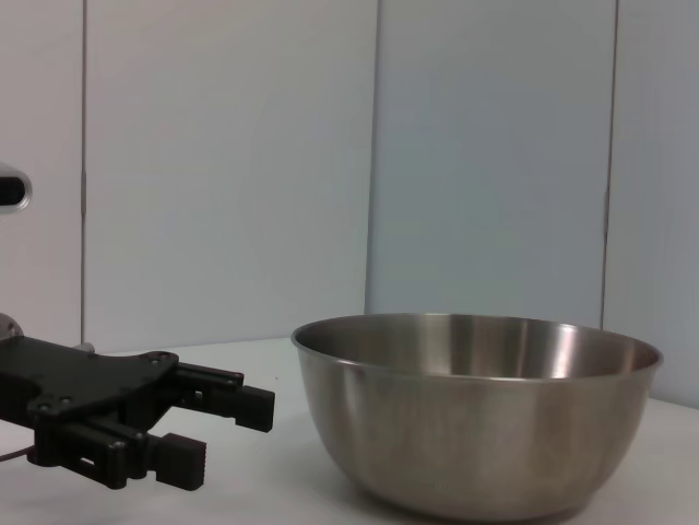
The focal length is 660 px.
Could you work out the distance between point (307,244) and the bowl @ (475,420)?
615 mm

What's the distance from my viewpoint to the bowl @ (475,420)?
336 mm

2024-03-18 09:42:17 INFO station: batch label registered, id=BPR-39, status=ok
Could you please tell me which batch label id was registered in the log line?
BPR-39

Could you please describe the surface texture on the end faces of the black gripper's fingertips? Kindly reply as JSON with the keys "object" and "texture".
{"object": "gripper fingertips", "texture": "ridged"}

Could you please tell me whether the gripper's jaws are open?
Yes, they are open.

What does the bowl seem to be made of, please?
Stainless steel

